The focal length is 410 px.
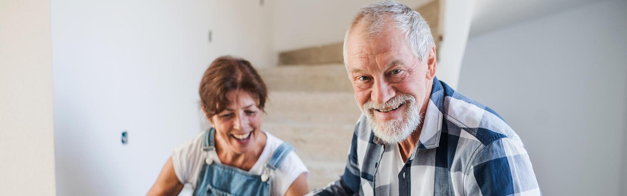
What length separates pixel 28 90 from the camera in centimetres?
142

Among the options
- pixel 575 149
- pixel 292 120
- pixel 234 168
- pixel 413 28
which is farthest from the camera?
pixel 292 120

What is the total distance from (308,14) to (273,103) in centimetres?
178

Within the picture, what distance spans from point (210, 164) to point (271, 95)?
0.88m

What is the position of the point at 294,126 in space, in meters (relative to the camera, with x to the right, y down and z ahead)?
(-0.10, 0.16, 2.20)

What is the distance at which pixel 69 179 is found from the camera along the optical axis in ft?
4.80

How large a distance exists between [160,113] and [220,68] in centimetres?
49

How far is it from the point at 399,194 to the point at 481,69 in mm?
683

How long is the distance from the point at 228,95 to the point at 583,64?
108 cm

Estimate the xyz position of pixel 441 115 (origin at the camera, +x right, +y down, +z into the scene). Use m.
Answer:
(0.35, 0.05, 1.10)

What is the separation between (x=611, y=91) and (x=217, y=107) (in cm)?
117

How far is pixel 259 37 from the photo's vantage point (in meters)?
3.39

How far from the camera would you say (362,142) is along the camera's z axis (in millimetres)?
1376

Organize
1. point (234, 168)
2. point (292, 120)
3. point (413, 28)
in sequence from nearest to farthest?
1. point (413, 28)
2. point (234, 168)
3. point (292, 120)

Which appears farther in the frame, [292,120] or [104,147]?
[292,120]

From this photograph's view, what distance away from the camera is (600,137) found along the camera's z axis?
3.76 ft

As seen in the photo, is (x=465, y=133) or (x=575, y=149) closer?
(x=465, y=133)

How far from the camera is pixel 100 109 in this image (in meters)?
1.50

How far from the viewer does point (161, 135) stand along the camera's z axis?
1722 millimetres

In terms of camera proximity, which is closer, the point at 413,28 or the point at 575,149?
the point at 413,28

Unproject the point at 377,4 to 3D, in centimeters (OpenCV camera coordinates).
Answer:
(17, -24, 105)

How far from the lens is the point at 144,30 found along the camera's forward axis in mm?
1591

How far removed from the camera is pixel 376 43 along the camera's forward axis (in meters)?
1.01
